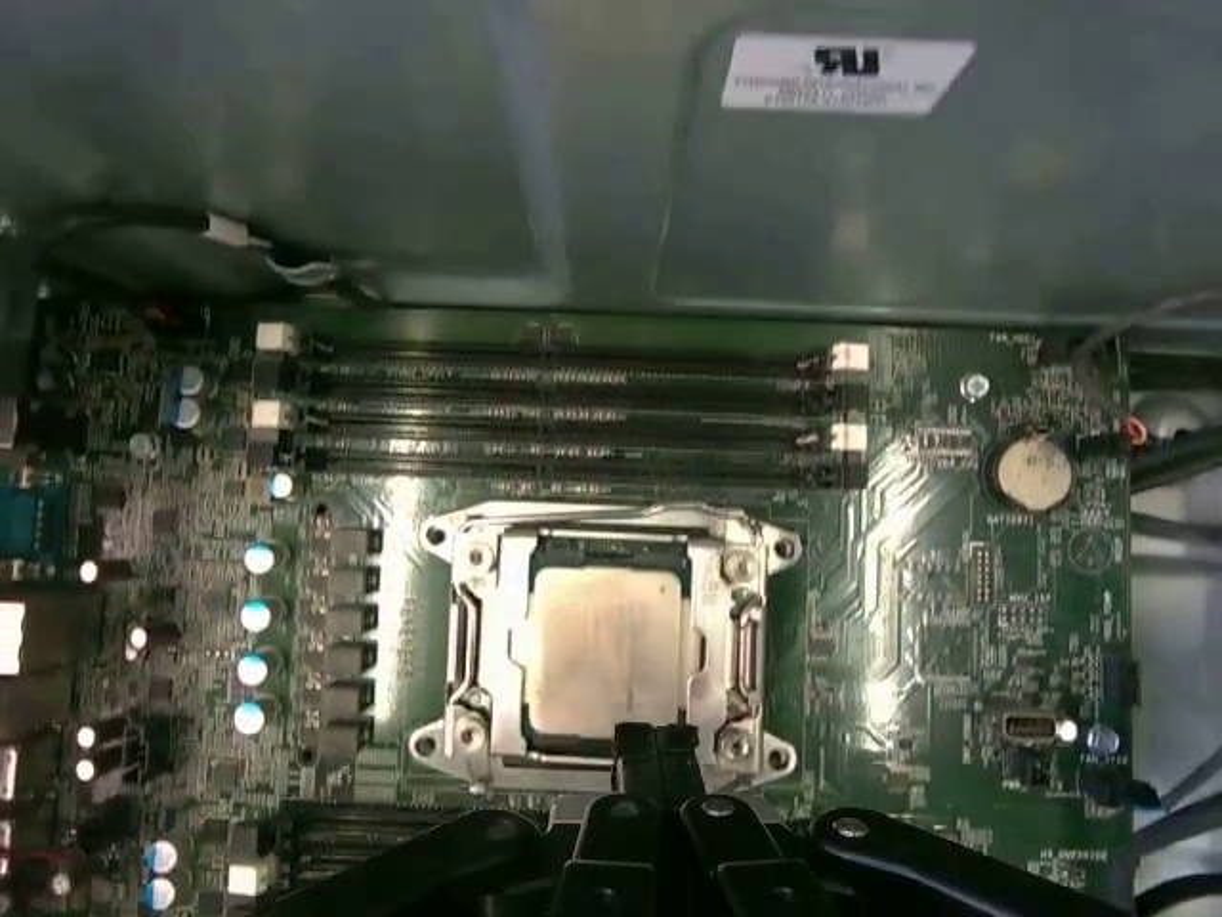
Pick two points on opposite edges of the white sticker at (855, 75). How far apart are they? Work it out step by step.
Real size ≈ 3.0 cm
Opposite edges: (729, 69), (950, 80)
Apparent size = √((950 − 729)² + (80 − 69)²) = 221 px
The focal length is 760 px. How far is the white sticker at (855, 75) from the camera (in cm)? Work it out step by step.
Depth = focal length × real size ÷ apparent size = 760 × 3.0 ÷ 221 = 10.3 cm
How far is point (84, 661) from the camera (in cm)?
20.1
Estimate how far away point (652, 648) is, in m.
0.195
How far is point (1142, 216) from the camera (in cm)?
14.0
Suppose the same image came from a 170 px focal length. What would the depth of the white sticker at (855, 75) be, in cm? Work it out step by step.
Depth = focal length × real size ÷ apparent size = 170 × 3.0 ÷ 221 = 2.3 cm
